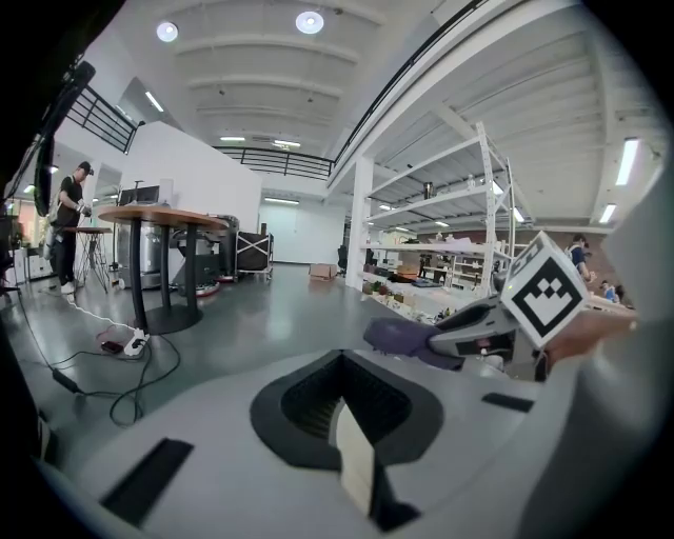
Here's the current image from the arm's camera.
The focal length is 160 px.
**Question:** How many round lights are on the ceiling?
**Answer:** There are two round lights on the ceiling.

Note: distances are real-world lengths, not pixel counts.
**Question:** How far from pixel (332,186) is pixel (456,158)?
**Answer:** 3.59 m

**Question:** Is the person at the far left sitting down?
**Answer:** No, they're standing.

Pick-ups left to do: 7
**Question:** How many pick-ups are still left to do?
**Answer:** There are 7 pick-ups left to do.

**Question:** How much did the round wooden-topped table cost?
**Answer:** I can't tell the table's price from a photo.

